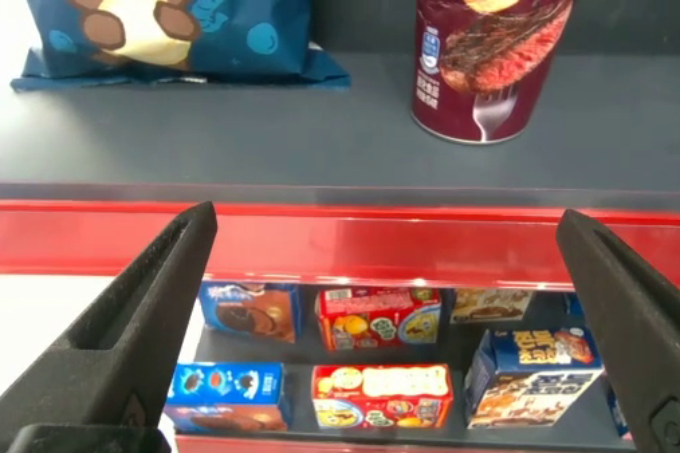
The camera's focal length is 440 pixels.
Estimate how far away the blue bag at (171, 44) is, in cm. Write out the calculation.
Physical size ≈ 15.3 cm
Edge pixels: (42, 44), (309, 44)
Size in the image = 309 - 42 = 267 px
Depth = focal length × physical size / size in the image = 440 × 15.3 / 267 = 25.2 cm
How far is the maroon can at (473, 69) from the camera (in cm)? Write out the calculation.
Physical size ≈ 6.2 cm
Edge pixels: (418, 67), (548, 73)
Size in the image = √((548 - 418)² + (73 - 67)²) = 130 px
Depth = focal length × physical size / size in the image = 440 × 6.2 / 130 = 21.0 cm
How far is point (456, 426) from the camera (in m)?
0.496
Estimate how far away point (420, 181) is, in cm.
21.4
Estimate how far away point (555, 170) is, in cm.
21.7
